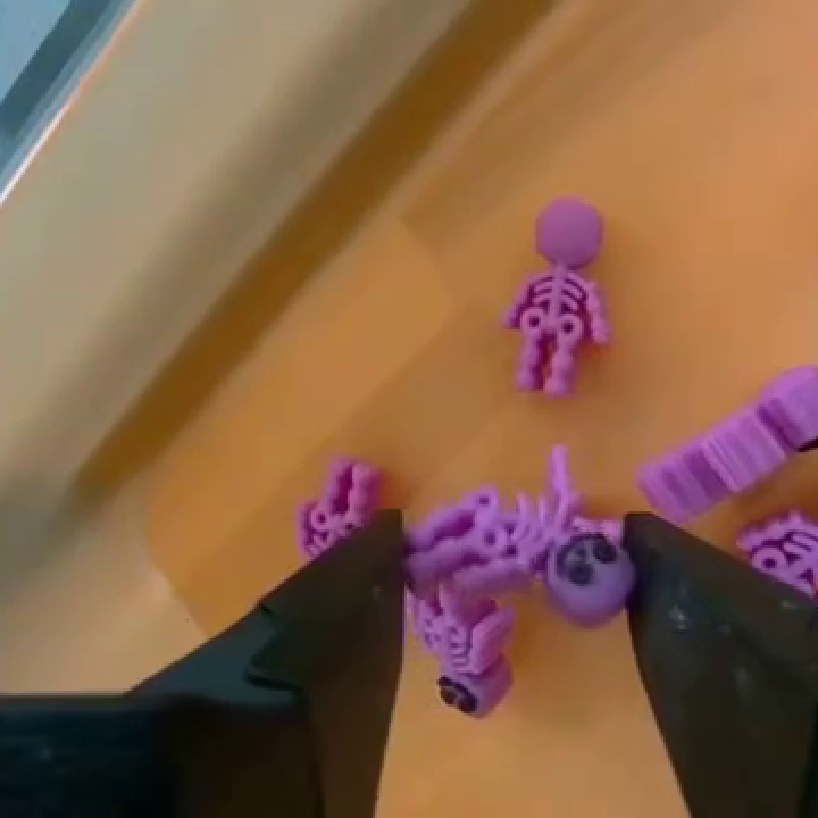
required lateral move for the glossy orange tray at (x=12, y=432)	Left
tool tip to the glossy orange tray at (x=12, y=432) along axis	3 cm
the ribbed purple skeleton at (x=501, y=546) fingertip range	1 cm
